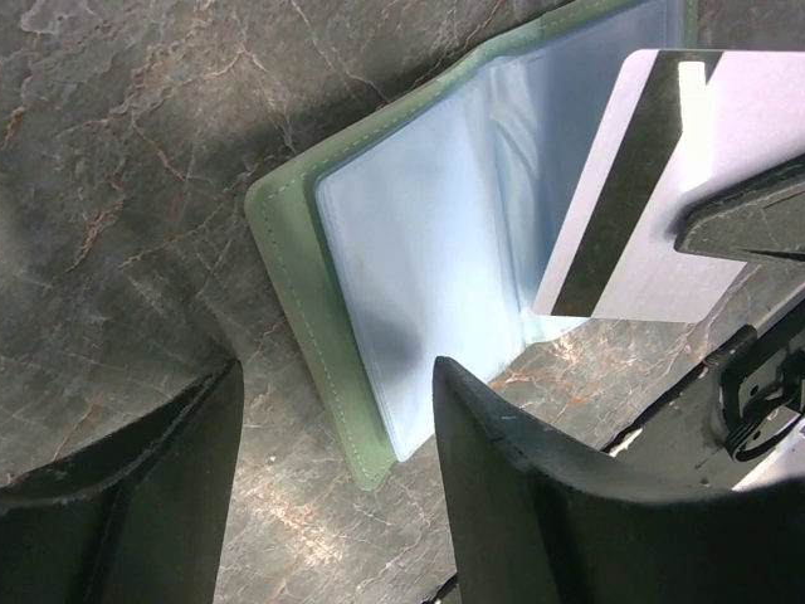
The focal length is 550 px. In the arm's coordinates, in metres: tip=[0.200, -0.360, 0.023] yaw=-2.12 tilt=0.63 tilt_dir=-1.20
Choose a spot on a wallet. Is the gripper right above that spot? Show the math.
Wallet: pixel (406, 219)
Going straight down, the gripper lands at: (332, 367)
Offset right in the image ≈ 0.017 m
Offset up in the image ≈ 0.042 m
Image right, in the arm's axes = (cos(yaw), sin(yaw)) = (cos(-2.12), sin(-2.12)) = (-0.522, -0.853)
Image up, in the arm's axes = (-sin(yaw), cos(yaw)) = (0.853, -0.522)
Move = offset right × image right + offset up × image up = 0.017 × (-0.522, -0.853) + 0.042 × (0.853, -0.522) = (0.027, -0.036) m
Goal = tip + move = (0.200, -0.360) + (0.027, -0.036) = (0.227, -0.396) m
Distance to move = √(0.027² + (-0.036)²) = 0.045 m
Lined up (within 0.02 m)? 0.045 ≥ 0.02, so no
